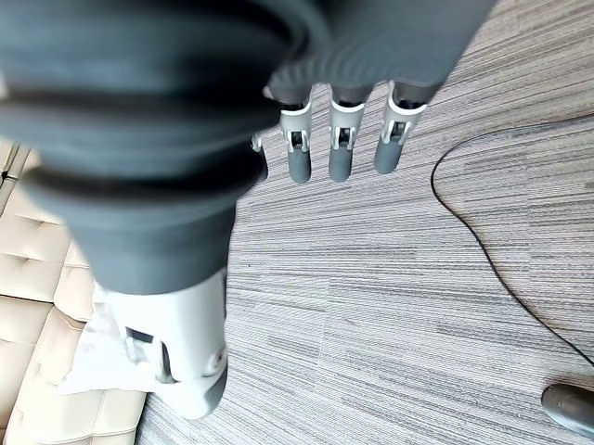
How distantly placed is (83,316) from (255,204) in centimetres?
76.7

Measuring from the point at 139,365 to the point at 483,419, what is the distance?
66.2cm

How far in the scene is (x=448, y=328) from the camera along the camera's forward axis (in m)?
0.606

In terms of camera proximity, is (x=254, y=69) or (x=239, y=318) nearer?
(x=254, y=69)

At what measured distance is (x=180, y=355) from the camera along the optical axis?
0.272ft

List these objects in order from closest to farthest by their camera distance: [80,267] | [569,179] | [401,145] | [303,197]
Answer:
[401,145]
[569,179]
[303,197]
[80,267]

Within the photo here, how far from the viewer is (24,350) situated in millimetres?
1347

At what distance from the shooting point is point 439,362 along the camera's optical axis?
0.601 m

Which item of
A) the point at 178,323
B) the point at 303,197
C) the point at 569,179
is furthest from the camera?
the point at 303,197

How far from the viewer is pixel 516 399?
0.506 meters

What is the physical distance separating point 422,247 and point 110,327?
1.027 m

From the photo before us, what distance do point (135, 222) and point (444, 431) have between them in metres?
0.715

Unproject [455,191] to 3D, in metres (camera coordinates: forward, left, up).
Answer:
(0.661, -0.382, 0.104)

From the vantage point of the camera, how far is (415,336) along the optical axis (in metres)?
0.643

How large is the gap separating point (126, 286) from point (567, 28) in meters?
0.926

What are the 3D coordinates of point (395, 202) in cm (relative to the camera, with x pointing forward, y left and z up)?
(75.3, -28.4, 9.0)

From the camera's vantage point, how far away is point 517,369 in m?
0.517

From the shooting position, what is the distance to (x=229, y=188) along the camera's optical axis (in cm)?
6.3

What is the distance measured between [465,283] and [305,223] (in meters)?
0.477

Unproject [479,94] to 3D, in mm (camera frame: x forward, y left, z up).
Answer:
(679, -448, 332)

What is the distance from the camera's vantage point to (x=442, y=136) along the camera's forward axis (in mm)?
713

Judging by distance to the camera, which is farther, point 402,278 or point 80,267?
point 80,267

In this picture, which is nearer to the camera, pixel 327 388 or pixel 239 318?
pixel 327 388
